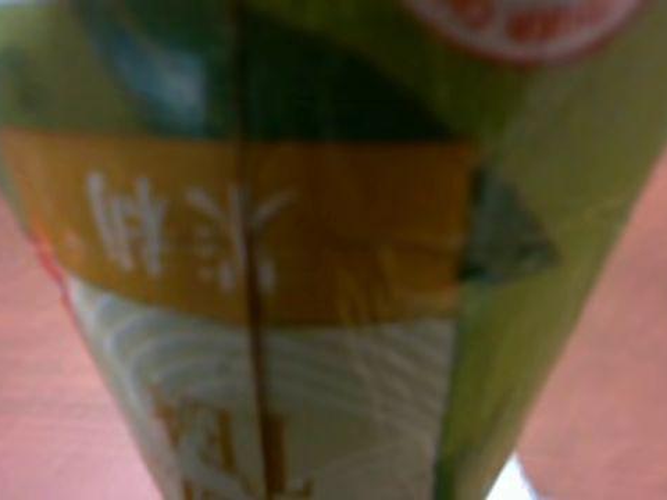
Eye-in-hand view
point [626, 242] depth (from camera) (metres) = 0.379
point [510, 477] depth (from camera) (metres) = 0.321
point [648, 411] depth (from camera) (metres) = 0.349
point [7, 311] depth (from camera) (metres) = 0.298
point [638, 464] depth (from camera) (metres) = 0.339
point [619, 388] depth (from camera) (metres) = 0.350
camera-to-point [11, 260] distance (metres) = 0.306
